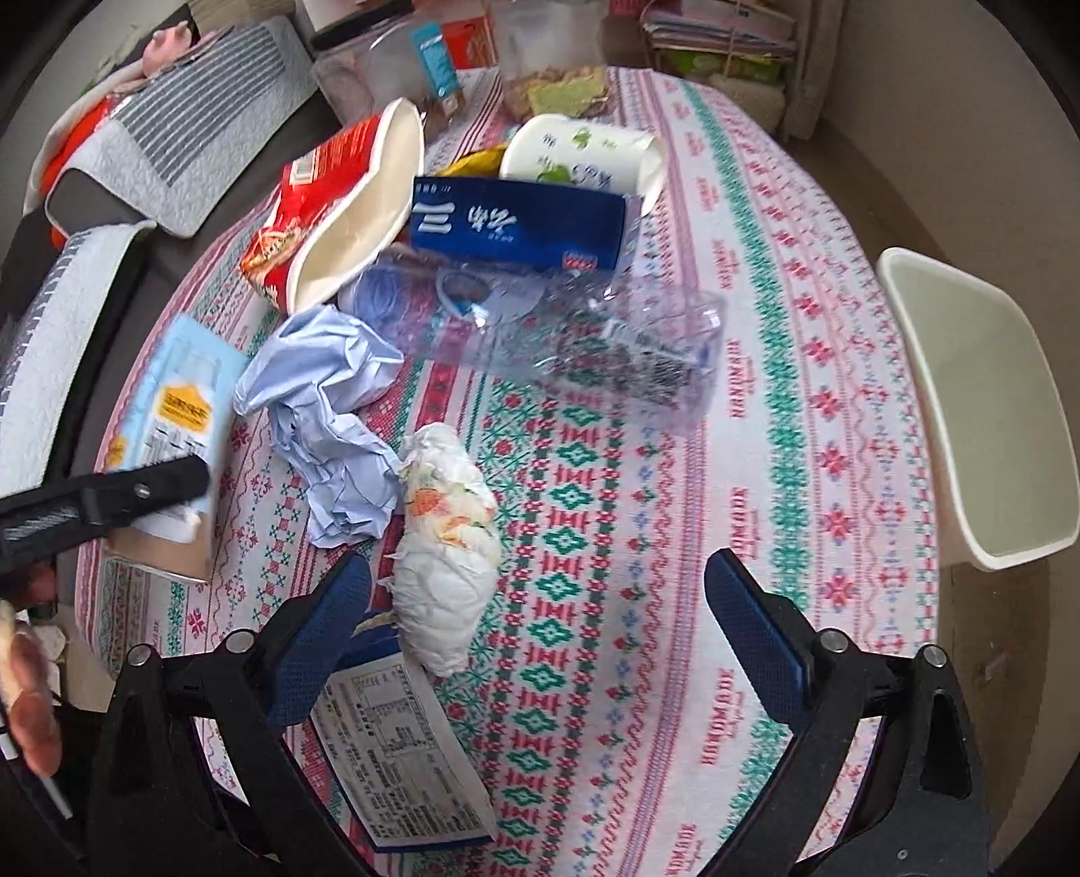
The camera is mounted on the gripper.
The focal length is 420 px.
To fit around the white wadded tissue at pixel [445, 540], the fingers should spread 1.4 inches.
